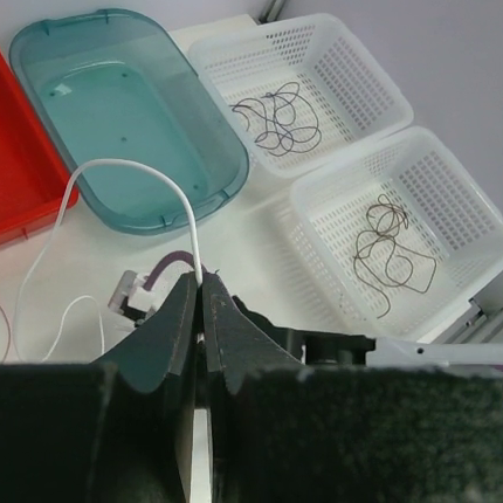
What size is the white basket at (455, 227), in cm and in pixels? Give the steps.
True size ≈ 29.5 cm
Edges: (344, 151), (455, 317)
Apparent size = √((455 − 344)² + (317 − 151)²) = 200 px
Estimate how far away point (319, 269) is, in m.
0.682
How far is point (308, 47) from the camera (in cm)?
88.1
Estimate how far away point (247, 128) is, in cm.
79.5
